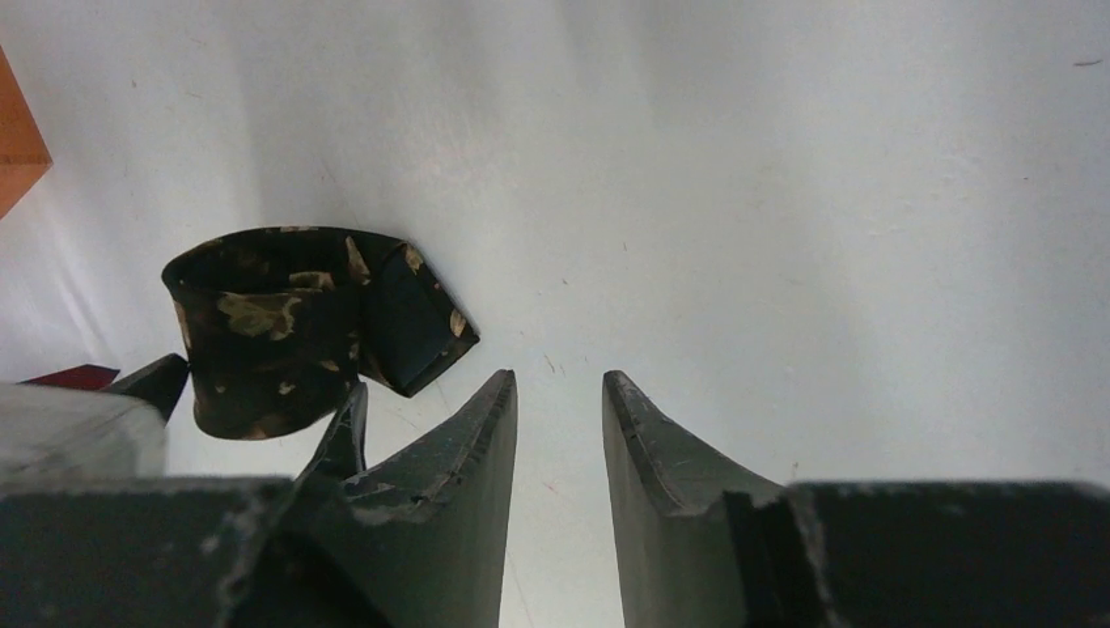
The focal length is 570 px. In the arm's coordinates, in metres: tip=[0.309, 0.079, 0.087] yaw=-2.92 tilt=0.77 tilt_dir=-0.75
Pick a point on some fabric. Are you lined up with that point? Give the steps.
Fabric: pixel (313, 306)
Spot straight below the gripper: (660, 311)
Gap right in the picture ≈ -0.140 m
Gap up in the picture ≈ -0.003 m
Picture right, in the arm's axes = (cos(yaw), sin(yaw)) = (cos(-2.92), sin(-2.92)) = (-0.976, -0.220)
Picture up, in the arm's axes = (-sin(yaw), cos(yaw)) = (0.220, -0.976)
Move = gap right * picture right + gap up * picture up = -0.140 * (-0.976, -0.220) + (-0.003) * (0.220, -0.976) = (0.136, 0.034) m
Target = tip + move = (0.309, 0.079) + (0.136, 0.034) = (0.445, 0.113) m
Length of the move = sqrt(0.136^2 + 0.034^2) = 0.140 m
Lined up (within 0.02 m)? 0.140 >= 0.02, so no
